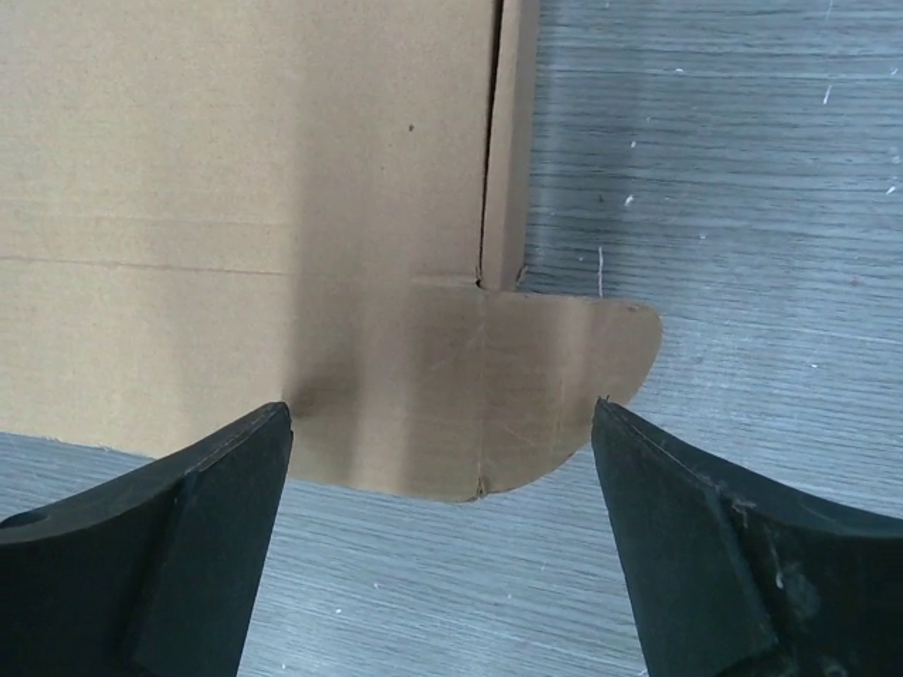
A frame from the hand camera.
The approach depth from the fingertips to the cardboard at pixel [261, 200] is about 4 cm.
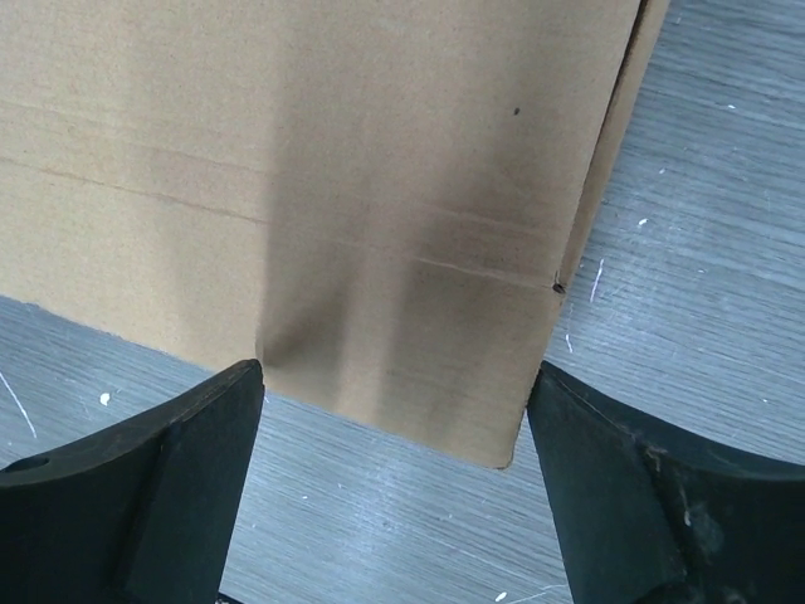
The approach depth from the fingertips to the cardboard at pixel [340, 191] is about 2 cm.
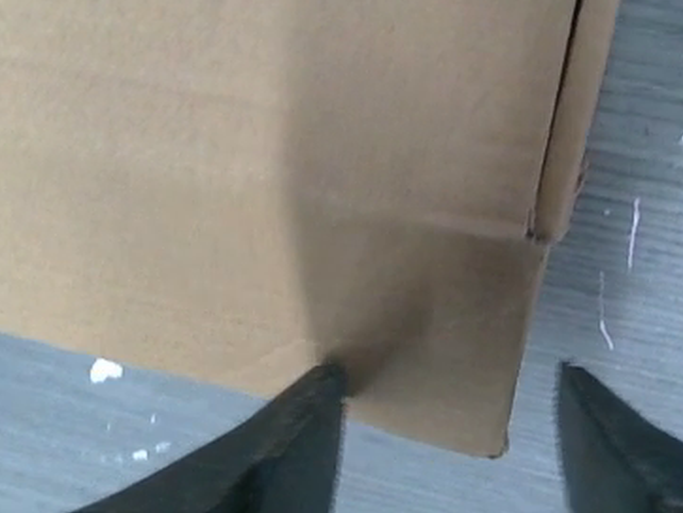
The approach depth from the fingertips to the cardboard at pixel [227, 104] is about 3 cm.
